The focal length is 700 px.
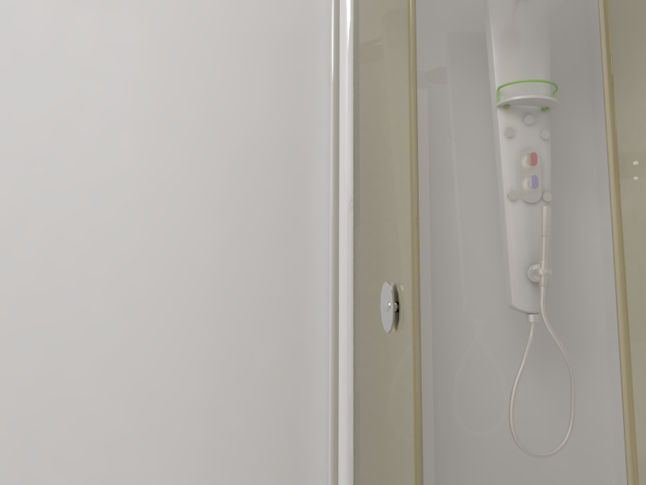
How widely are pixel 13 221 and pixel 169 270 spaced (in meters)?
0.43

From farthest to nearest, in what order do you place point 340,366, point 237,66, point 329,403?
1. point 237,66
2. point 329,403
3. point 340,366

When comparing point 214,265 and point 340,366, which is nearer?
point 340,366

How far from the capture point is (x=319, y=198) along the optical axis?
2.06 metres

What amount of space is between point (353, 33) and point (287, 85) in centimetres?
39

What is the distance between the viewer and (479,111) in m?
2.16

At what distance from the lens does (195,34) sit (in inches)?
80.6

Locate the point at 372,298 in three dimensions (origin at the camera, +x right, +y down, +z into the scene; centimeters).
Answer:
(11, 12, 157)

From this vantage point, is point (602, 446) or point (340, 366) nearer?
point (340, 366)

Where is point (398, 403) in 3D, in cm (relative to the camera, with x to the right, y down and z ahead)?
(16, 34, 147)

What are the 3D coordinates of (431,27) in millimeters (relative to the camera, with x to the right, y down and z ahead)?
(340, -671, 2168)

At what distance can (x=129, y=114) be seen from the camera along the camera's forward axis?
1984 millimetres

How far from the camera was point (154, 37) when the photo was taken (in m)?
2.03

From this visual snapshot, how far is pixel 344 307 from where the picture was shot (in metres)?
1.66

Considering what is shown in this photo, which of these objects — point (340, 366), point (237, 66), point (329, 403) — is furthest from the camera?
point (237, 66)

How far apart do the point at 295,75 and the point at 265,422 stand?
101 centimetres

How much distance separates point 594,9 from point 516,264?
3.09 ft

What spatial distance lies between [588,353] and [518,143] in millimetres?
683

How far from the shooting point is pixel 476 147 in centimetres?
214

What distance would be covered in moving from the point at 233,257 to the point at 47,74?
2.39 ft

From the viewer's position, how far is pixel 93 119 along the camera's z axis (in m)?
1.96

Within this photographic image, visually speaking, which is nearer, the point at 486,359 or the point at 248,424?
the point at 248,424

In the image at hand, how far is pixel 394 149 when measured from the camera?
1547 millimetres
